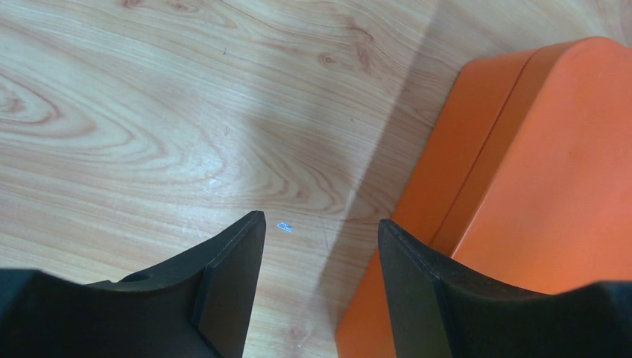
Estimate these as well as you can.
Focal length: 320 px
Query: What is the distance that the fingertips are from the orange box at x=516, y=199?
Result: Something like 3.2 in.
